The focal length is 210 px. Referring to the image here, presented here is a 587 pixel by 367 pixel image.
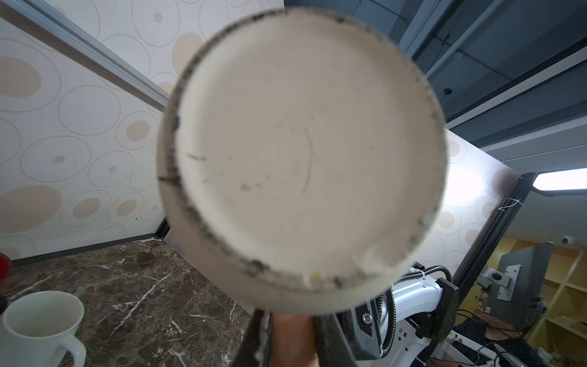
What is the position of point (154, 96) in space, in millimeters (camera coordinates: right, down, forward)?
(-313, -187, 468)

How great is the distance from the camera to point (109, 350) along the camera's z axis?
0.377m

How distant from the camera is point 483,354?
2.226 feet

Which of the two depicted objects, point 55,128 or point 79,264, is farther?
point 79,264

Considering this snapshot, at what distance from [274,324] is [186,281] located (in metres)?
0.723

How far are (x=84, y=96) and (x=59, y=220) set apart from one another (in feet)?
0.950

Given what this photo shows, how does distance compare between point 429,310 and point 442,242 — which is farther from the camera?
point 442,242

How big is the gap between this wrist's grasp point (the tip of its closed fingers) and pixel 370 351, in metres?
0.098

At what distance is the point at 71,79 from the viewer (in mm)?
357

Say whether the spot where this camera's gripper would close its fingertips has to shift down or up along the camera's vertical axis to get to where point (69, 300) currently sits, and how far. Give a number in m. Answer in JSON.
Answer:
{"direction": "down", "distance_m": 0.123}

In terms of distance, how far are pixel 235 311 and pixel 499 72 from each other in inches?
141.14

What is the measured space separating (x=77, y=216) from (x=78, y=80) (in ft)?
1.044

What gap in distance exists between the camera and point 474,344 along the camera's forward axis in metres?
0.701

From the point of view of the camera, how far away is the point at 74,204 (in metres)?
0.484

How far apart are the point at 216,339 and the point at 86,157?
51.6 centimetres

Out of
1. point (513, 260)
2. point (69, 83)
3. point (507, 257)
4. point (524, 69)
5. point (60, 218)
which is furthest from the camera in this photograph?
point (524, 69)

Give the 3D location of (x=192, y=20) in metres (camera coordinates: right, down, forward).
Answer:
(-0.231, -0.357, 0.478)

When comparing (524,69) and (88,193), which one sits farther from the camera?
(524,69)

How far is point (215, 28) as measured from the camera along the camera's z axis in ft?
1.785

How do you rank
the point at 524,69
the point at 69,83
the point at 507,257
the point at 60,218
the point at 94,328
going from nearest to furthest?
the point at 69,83
the point at 94,328
the point at 60,218
the point at 507,257
the point at 524,69

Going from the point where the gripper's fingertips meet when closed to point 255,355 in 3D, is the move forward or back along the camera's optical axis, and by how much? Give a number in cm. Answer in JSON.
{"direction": "back", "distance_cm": 3.8}

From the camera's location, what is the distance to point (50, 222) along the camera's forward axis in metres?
0.458

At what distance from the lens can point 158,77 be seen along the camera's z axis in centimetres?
48.0

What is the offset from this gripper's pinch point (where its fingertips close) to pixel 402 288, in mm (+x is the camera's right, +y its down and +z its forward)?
(191, 117, 257)

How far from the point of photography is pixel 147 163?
1.978 ft

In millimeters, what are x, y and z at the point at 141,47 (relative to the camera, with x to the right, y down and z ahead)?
(-306, -262, 419)

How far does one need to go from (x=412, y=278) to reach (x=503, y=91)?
7.771 feet
